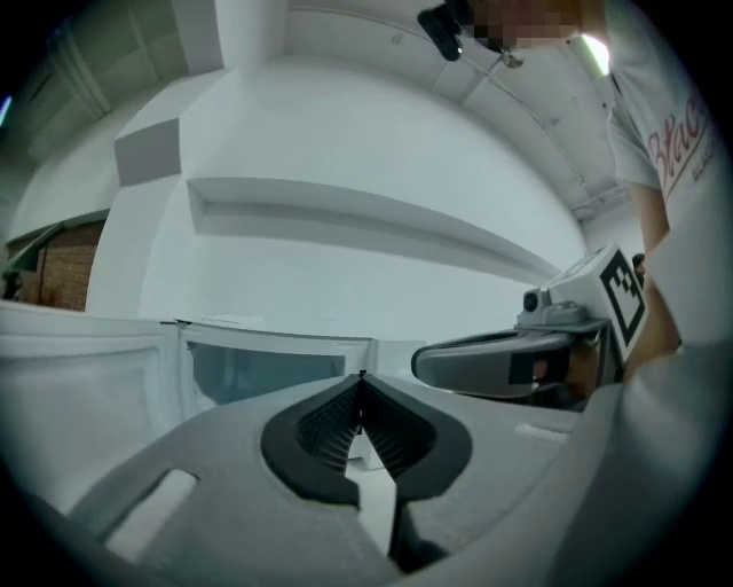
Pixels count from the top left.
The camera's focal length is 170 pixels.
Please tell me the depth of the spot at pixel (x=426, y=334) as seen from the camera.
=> 72.1cm
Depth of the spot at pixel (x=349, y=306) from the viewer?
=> 64.8cm
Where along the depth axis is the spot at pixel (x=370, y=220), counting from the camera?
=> 73.4cm
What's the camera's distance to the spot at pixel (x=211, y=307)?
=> 50.4cm
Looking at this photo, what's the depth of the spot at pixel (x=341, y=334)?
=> 62.0cm
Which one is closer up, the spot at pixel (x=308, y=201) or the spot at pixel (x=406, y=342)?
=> the spot at pixel (x=406, y=342)
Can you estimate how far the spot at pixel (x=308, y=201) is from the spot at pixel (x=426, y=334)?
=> 74.0cm
